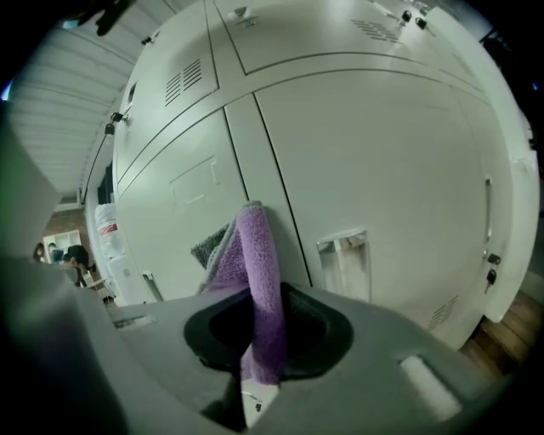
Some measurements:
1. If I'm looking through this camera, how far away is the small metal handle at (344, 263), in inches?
I'd estimate 4 in.
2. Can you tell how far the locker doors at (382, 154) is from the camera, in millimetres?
It's roughly 81 mm from the lens.
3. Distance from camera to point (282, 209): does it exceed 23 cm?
no
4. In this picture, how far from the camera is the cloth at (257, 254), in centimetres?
It's 9 cm away.
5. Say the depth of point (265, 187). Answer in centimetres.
10 cm.
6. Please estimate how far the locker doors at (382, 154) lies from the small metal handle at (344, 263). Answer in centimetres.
I'd say 10 cm.
